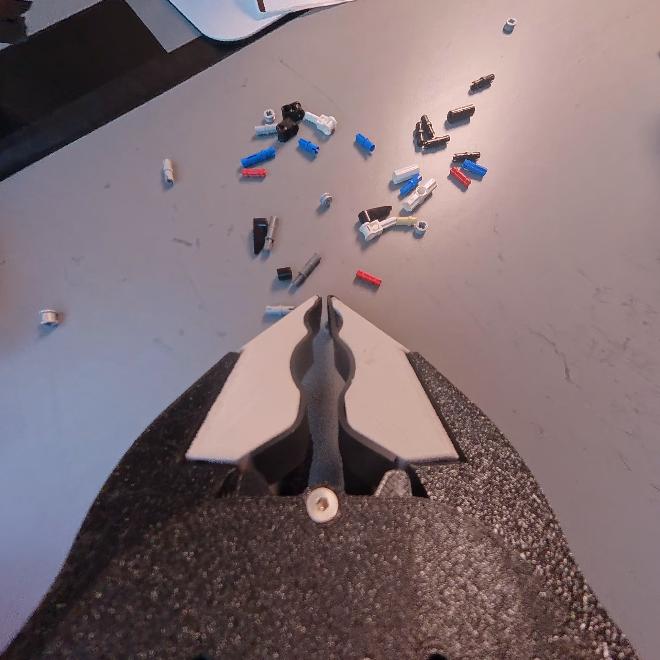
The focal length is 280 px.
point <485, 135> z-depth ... 18.7 cm
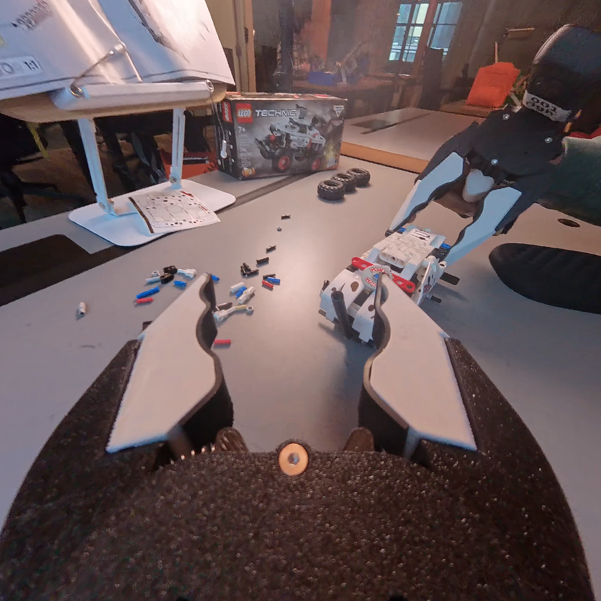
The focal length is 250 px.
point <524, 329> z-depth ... 28.0 cm
